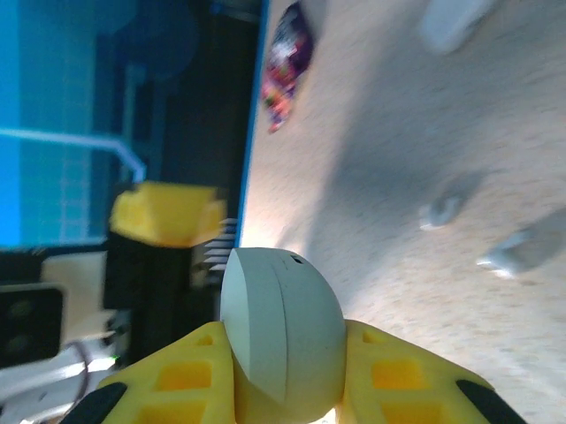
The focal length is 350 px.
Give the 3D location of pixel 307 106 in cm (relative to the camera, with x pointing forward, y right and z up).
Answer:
(49.1, 3.3, 15.5)

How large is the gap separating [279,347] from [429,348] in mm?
249

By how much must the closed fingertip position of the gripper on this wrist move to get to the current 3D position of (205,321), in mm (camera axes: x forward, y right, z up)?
(127, -52, -33)

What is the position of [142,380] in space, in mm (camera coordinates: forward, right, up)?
(63, -26, -30)

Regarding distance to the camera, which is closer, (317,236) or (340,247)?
(340,247)

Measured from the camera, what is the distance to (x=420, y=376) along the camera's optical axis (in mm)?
64

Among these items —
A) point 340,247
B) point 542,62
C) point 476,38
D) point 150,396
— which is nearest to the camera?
point 150,396

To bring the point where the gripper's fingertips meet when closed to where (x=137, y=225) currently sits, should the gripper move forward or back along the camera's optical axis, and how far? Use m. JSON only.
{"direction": "forward", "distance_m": 0.064}

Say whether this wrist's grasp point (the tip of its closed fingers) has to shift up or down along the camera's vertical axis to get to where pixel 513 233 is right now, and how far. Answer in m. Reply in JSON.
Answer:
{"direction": "up", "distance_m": 0.023}

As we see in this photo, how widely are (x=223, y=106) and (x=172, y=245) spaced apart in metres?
0.63

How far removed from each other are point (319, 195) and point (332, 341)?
37.5 centimetres

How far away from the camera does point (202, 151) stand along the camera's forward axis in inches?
28.67

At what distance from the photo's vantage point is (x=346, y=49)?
409 millimetres

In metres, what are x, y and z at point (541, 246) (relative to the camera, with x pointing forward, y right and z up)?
(0.205, 0.154, -0.019)

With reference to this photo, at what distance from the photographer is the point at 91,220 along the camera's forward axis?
2.201ft

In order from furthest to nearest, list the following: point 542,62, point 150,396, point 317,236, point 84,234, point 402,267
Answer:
1. point 84,234
2. point 317,236
3. point 402,267
4. point 542,62
5. point 150,396

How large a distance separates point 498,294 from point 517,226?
0.154 feet

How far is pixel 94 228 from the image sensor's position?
67.6 cm

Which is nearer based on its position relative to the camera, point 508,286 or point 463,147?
point 508,286

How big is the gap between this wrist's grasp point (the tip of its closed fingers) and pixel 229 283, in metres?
0.02

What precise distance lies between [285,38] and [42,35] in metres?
0.43

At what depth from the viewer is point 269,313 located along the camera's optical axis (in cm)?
7.5

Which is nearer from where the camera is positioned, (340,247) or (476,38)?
(476,38)

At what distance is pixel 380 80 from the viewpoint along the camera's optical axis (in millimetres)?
349

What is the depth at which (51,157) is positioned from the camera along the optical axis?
623mm

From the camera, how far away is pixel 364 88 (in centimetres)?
37.3

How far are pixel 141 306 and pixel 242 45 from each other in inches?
25.68
